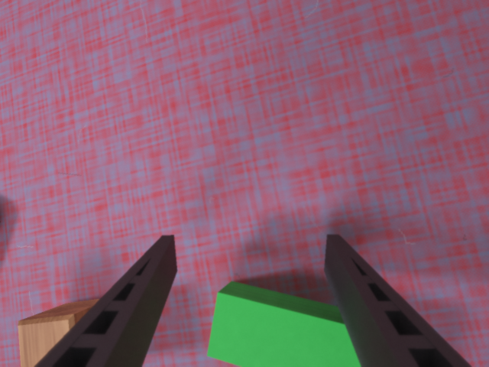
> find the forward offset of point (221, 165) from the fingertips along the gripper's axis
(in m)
about 0.03 meters
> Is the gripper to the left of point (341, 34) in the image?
yes
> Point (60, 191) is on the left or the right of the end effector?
left
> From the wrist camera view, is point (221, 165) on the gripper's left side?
yes
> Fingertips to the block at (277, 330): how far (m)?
about 0.03 meters
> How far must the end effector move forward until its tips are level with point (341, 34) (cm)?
about 4 centimeters
